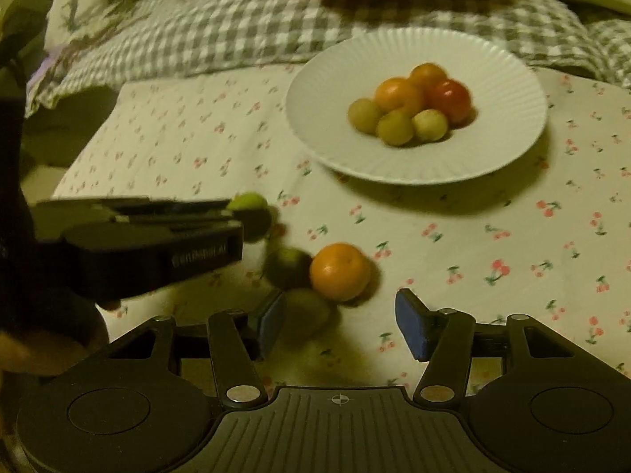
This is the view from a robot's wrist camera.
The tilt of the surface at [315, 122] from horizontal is 31°.
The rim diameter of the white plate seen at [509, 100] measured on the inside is 198 mm.
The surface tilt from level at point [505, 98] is 30°.
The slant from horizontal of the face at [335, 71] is 27°.
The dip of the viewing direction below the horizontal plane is 56°.
